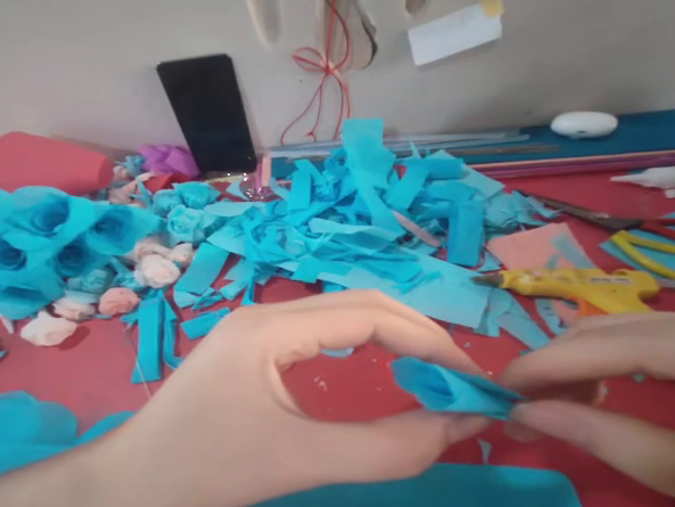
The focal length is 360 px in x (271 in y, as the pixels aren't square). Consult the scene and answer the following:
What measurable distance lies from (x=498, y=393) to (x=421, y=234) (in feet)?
0.889

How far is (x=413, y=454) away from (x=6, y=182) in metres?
0.436

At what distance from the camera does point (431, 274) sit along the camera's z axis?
0.323 metres

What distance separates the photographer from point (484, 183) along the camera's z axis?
0.386m

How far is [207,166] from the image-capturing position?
0.435m

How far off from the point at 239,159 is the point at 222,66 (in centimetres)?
12.3

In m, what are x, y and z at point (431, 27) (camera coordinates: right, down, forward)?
(0.081, -0.270, 0.355)

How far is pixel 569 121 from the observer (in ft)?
1.509

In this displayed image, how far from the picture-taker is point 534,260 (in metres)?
0.346

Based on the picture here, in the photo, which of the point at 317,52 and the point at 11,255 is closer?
the point at 11,255

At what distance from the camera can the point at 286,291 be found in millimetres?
322

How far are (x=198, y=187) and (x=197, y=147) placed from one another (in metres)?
0.092

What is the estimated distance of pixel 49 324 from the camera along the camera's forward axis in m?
0.258

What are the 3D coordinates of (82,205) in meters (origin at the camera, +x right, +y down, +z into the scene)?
(-0.202, -0.051, 0.261)

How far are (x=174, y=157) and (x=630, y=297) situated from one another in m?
0.468

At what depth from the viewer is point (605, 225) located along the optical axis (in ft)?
1.240

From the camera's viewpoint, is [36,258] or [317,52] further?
[317,52]

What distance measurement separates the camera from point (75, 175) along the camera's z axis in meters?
0.335

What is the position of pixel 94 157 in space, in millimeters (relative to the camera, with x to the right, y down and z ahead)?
(-256, -134, 352)

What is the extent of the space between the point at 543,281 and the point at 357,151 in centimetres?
21.6
